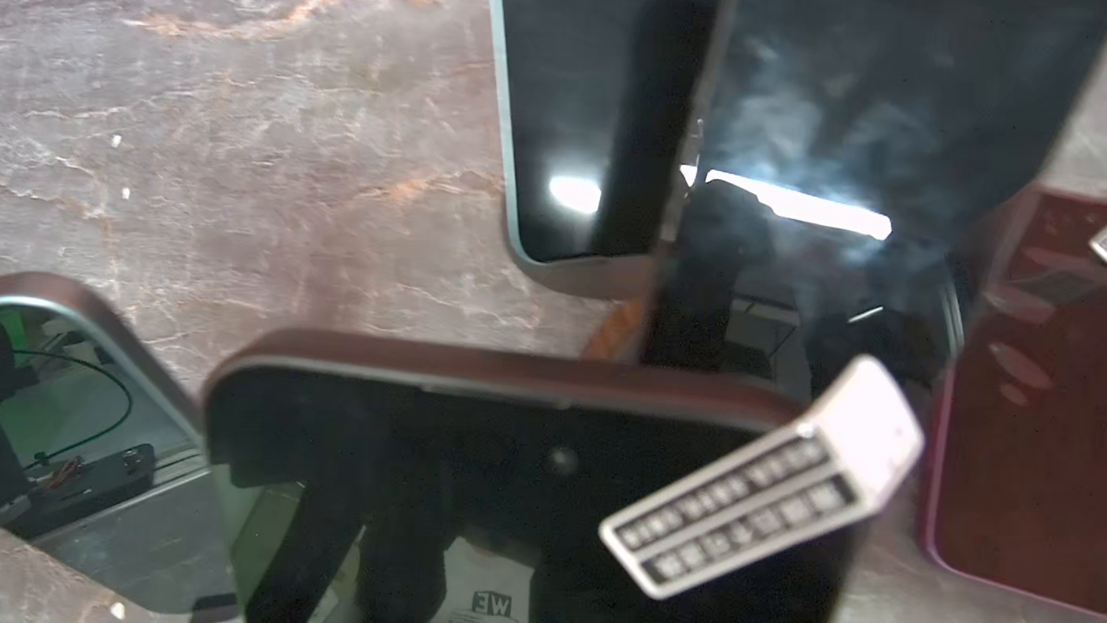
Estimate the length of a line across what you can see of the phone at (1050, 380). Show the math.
True span ~ 14.6 cm
Opposite edges: (1027, 593), (1071, 194)
Span in the image = sqrt((1071 - 1027)**2 + (593 - 194)**2) = 401 px
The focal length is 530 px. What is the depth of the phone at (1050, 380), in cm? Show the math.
Depth = focal length * true span / span in the image = 530 * 14.6 / 401 = 19.3 cm
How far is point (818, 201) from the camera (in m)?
0.121
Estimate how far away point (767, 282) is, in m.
0.130
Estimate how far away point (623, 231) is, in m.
0.177
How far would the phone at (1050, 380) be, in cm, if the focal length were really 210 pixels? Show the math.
Depth = focal length * true span / span in the image = 210 * 14.6 / 401 = 7.6 cm
